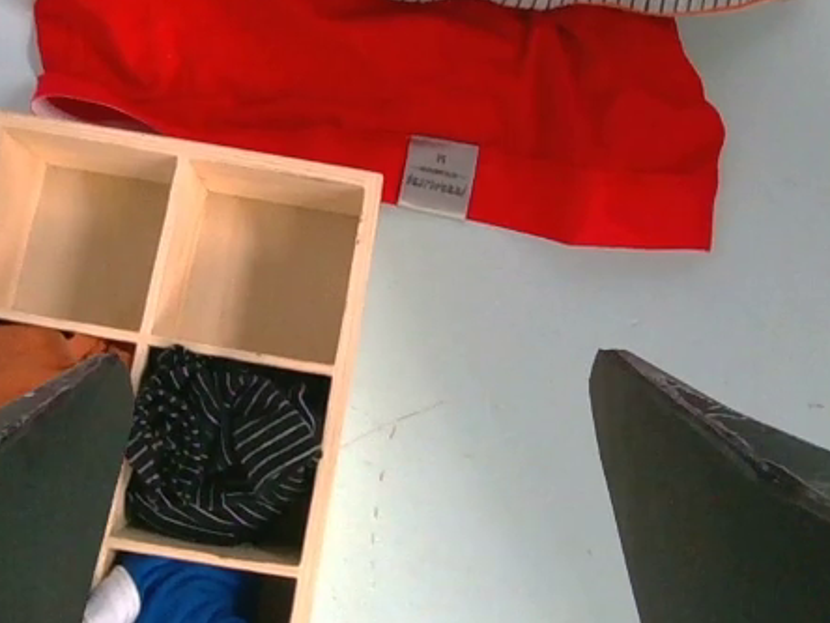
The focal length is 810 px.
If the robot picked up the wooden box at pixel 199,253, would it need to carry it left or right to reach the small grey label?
right

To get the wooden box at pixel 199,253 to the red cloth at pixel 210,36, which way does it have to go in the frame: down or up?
up

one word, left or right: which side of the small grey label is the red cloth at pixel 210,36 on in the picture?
left

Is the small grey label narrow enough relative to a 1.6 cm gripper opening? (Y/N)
N

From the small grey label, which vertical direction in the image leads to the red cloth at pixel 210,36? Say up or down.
up

